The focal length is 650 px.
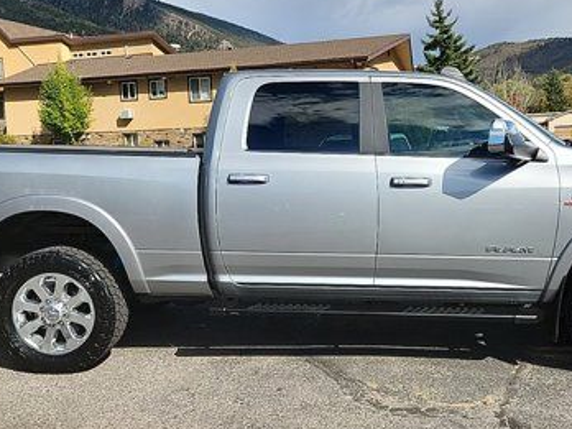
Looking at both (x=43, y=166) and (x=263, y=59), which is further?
(x=263, y=59)

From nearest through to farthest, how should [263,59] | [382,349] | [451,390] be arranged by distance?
[451,390], [382,349], [263,59]

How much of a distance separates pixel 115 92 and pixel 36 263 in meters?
38.1

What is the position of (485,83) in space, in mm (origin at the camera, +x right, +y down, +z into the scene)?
(18079, -11879, 58255)

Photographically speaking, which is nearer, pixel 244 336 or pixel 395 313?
pixel 395 313

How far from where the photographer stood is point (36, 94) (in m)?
42.7

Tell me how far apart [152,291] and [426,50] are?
5268 centimetres

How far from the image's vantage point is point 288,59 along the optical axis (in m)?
36.0

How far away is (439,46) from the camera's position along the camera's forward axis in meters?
53.0

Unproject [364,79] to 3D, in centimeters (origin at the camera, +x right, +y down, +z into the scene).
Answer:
(54, -91, 445)

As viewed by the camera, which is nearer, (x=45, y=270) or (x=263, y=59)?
(x=45, y=270)

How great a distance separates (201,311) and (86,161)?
2020 millimetres

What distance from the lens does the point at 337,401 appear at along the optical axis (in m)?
3.86

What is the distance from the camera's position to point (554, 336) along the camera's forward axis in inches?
166

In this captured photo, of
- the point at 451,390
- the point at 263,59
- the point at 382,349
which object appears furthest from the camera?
the point at 263,59

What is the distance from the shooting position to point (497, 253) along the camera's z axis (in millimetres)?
4096

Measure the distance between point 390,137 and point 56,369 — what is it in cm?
274

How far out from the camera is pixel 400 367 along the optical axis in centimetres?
439

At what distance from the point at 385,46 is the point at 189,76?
1126 centimetres

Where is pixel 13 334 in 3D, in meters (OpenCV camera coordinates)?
(-1.81, 0.81, 4.54)

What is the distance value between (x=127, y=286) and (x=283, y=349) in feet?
3.97

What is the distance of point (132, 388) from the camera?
425cm

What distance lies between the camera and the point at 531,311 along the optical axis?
13.6 ft
